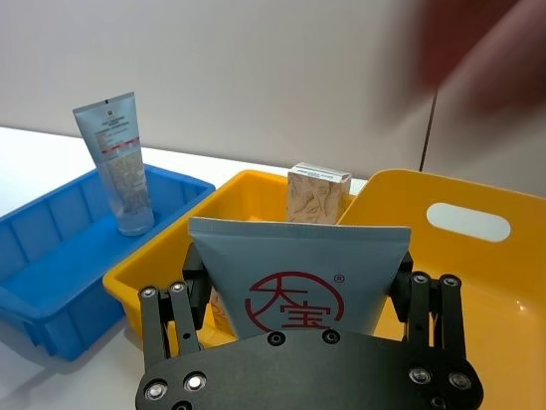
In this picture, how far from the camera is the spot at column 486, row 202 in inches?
12.9 in.
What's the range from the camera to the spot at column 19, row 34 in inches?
24.7 in.
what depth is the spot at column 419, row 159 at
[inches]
19.8 in.
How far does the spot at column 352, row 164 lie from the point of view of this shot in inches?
21.4 in.
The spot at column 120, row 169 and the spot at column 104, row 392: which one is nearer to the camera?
The spot at column 104, row 392.
